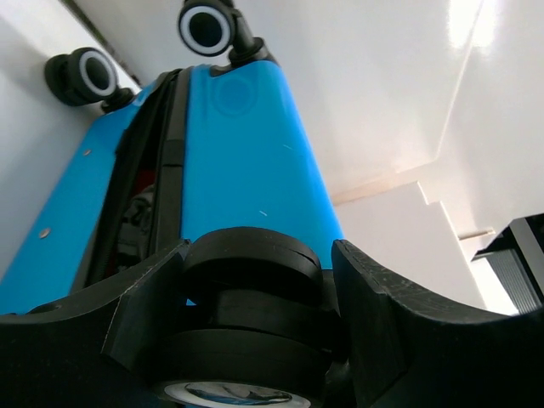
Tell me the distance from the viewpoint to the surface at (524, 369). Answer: 4.0 cm
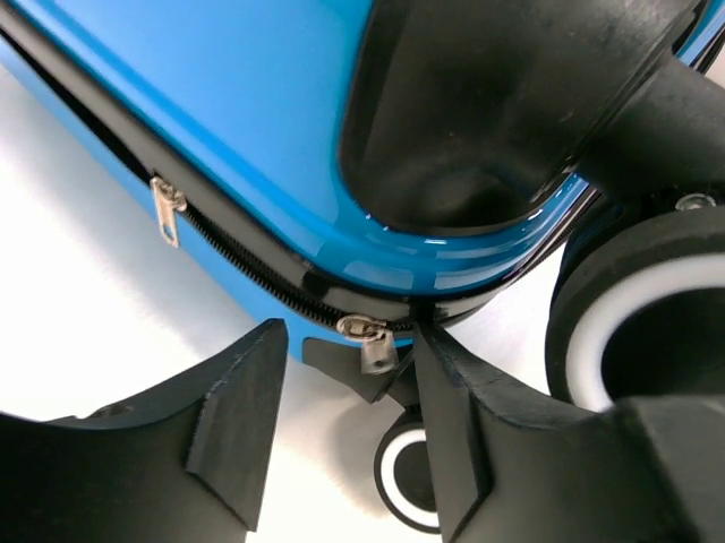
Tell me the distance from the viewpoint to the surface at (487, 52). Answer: 8.6 cm
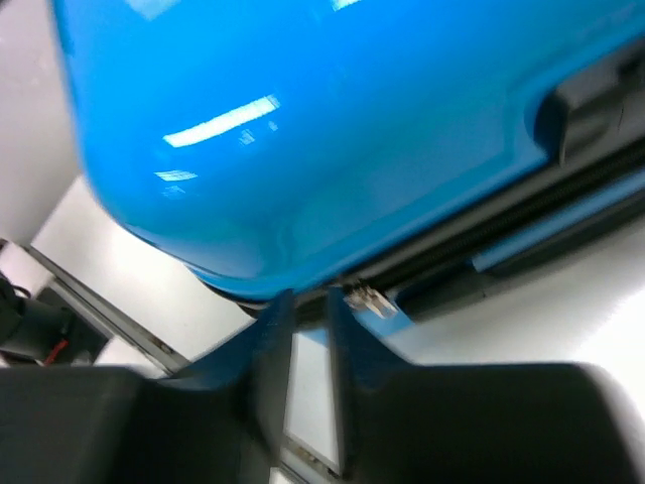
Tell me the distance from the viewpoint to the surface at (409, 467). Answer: 2.9 cm
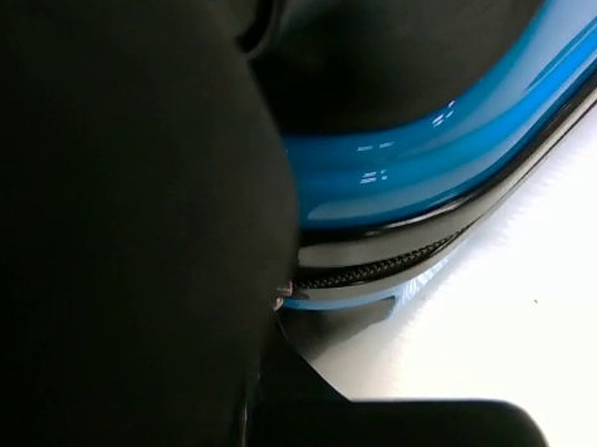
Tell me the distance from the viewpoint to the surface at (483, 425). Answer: 3.3 cm
